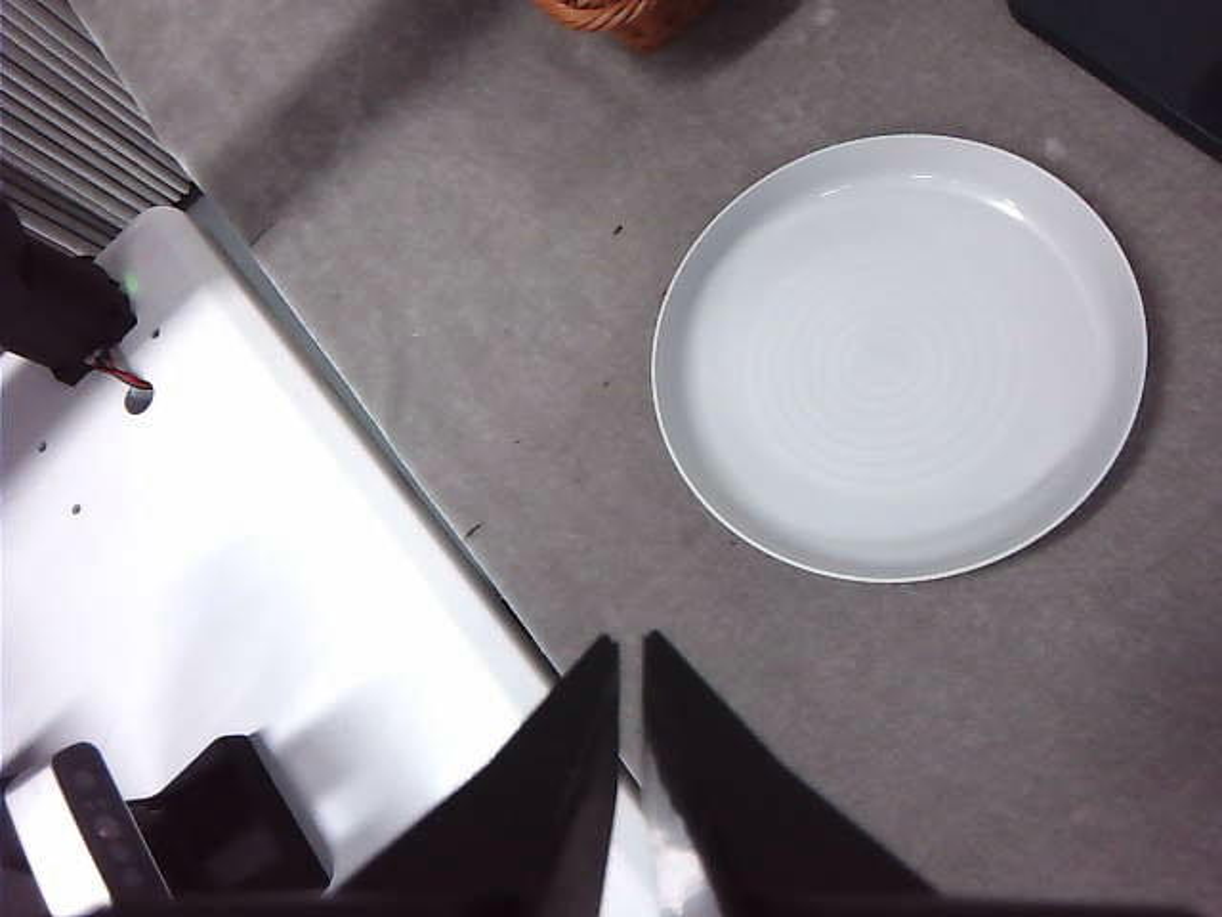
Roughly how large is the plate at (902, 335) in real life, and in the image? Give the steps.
Actual size ≈ 18.5 cm
Opposite edges: (653, 359), (1144, 359)
Size in pixels = 1144 - 653 = 491 px
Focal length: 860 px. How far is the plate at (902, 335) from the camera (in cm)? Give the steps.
Depth = focal length * actual size / size in pixels = 860 * 18.5 / 491 = 32.4 cm
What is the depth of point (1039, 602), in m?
0.32
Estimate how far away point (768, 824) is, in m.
0.07
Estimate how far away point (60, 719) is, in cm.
44.4
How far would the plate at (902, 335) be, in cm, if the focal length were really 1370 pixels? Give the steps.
Depth = focal length * actual size / size in pixels = 1370 * 18.5 / 491 = 51.6 cm
